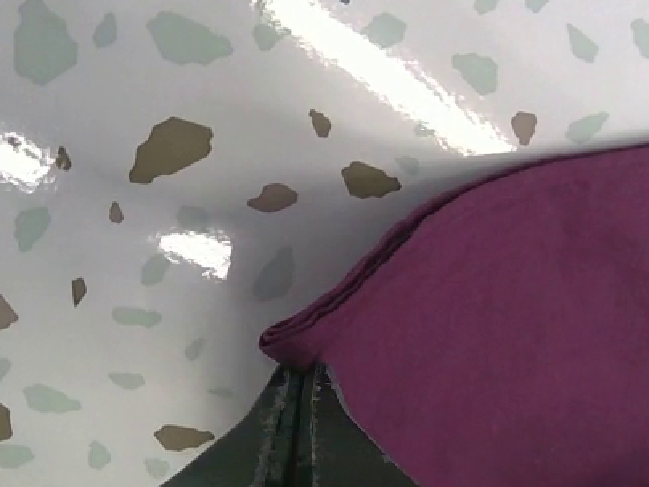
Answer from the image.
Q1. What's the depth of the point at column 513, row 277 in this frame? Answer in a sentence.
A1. In camera coordinates, the point at column 513, row 277 has a depth of 0.214 m.

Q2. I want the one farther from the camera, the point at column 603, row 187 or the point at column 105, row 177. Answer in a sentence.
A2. Of the point at column 603, row 187 and the point at column 105, row 177, the more remote from the camera is the point at column 603, row 187.

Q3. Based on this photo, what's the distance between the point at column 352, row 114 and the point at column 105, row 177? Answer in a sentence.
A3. As the crow flies, the point at column 352, row 114 to the point at column 105, row 177 is 0.070 m.

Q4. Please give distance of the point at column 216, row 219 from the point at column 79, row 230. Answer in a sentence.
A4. Between the point at column 216, row 219 and the point at column 79, row 230, the distance is 0.037 m.

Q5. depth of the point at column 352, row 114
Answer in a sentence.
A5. Looking through the camera, the point at column 352, row 114 is about 0.179 m away.

